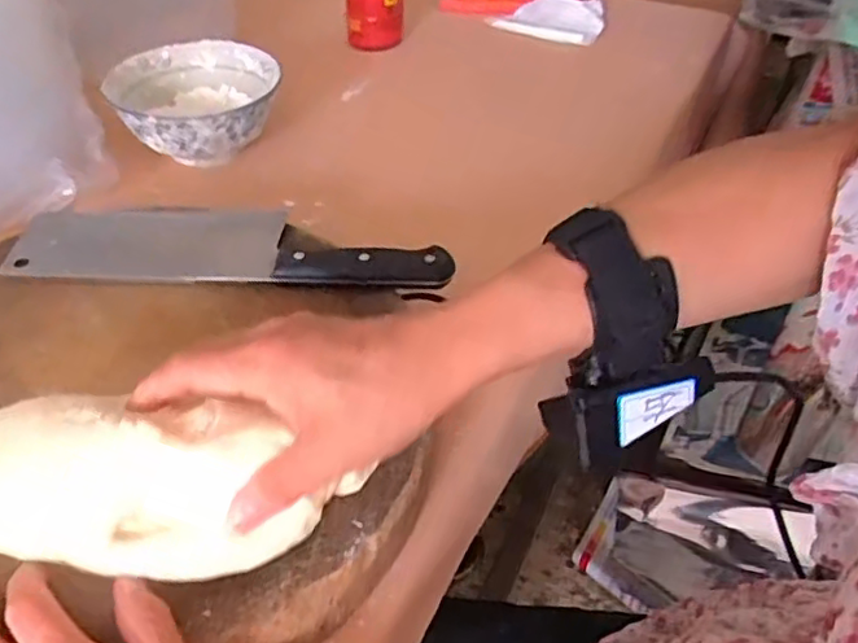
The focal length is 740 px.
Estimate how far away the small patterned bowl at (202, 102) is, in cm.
64.4
